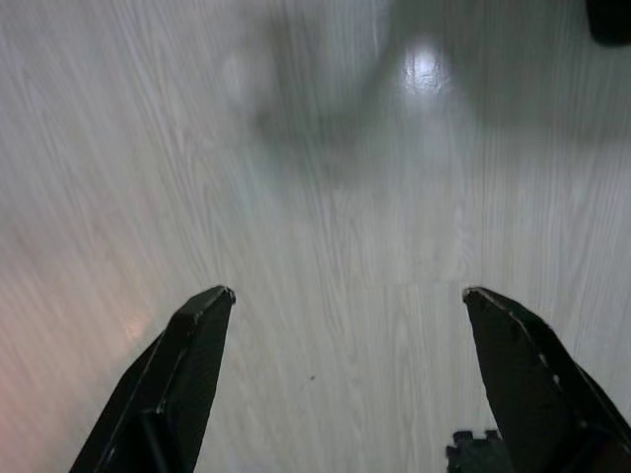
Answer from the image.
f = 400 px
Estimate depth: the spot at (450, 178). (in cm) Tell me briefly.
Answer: Roughly 41.4 cm.
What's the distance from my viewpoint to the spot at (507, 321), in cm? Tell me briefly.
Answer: Roughly 8.8 cm.
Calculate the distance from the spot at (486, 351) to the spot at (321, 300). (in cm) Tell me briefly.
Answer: Roughly 41.3 cm in a straight line.
